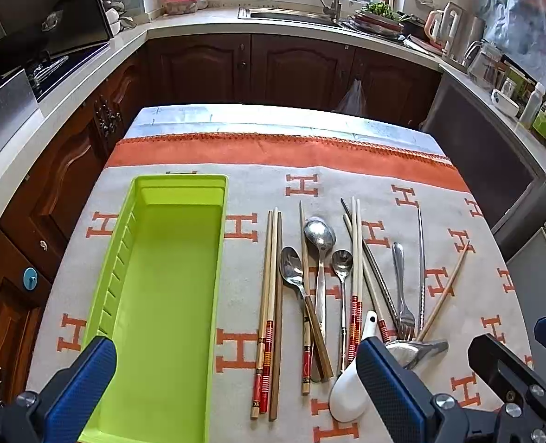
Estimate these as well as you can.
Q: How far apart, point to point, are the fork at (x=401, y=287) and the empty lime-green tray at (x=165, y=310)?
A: 0.268 m
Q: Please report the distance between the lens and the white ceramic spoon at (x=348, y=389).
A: 0.219 m
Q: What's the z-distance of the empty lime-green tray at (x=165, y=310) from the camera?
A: 0.260 m
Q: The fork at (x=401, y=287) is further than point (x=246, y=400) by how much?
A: 0.095 m
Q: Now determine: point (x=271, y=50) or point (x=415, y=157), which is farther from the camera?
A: point (x=271, y=50)
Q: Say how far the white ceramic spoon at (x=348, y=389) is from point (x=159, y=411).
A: 0.173 m
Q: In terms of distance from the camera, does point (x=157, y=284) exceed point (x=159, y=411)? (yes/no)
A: yes
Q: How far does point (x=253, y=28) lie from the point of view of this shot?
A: 0.786 m
